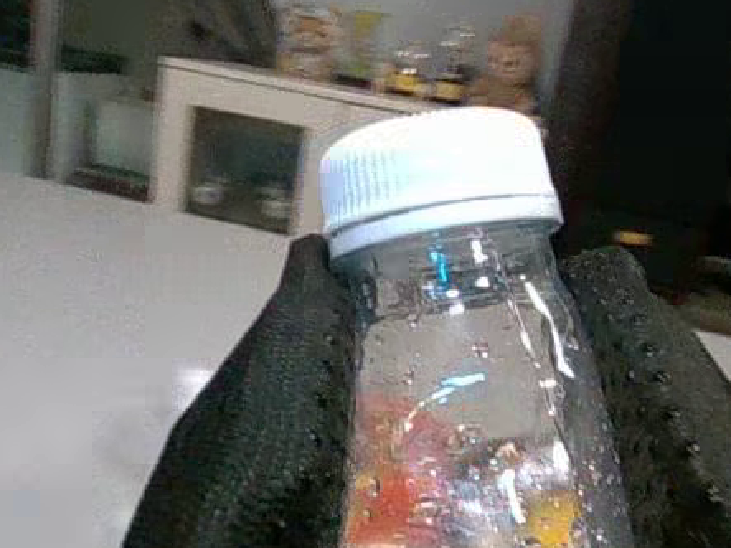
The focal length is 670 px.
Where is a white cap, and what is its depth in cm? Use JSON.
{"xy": [459, 167], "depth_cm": 8.3}
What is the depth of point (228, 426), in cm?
6.3
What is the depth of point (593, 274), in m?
0.09
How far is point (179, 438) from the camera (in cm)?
6.5
